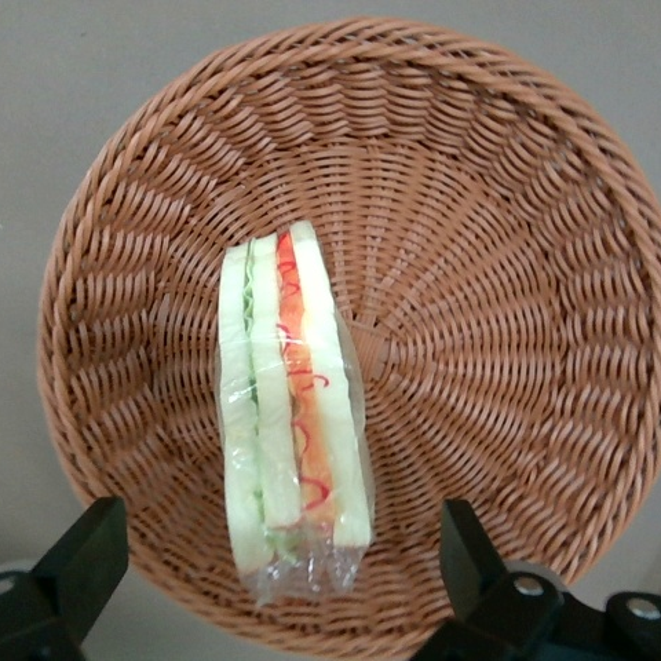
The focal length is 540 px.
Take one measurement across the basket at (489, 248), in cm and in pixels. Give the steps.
Physical size ≈ 28.9 cm
Edge pixels: (63, 465), (654, 200)
Size in the image = sqrt((654 - 63)^2 + (465 - 200)^2) = 648 px
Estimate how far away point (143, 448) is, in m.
0.276
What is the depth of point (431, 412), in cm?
28.4
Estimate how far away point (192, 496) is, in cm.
28.5
